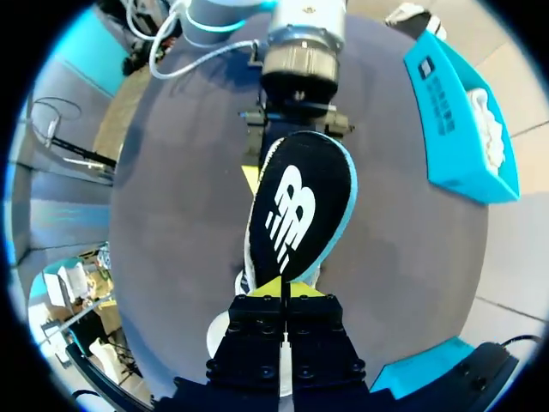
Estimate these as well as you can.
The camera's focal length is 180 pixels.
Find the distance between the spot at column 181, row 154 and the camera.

Around 25.8 centimeters

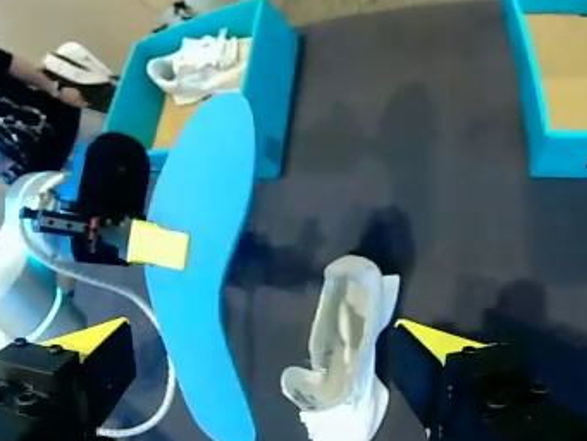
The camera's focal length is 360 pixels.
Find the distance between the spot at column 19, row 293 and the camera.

Around 31.2 centimeters

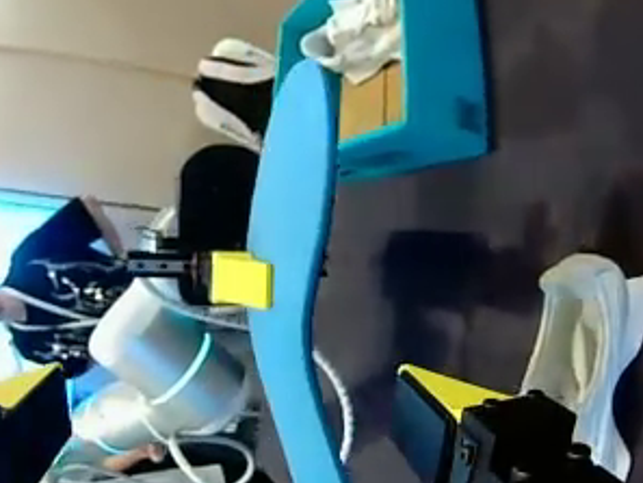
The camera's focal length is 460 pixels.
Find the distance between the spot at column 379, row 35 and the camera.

Around 63.3 centimeters

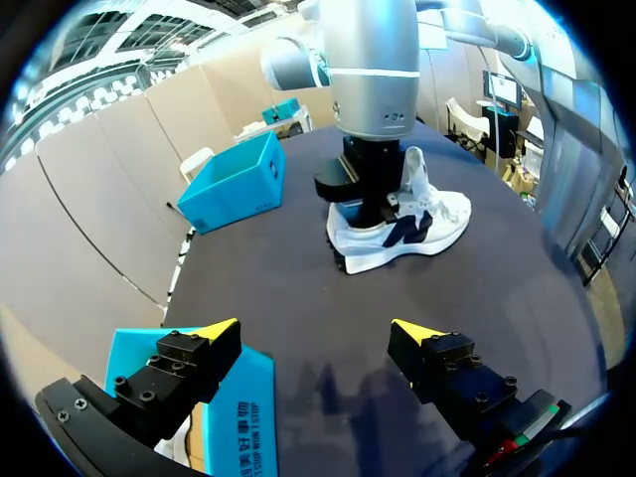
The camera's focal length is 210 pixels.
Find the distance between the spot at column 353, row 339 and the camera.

Around 28.6 centimeters

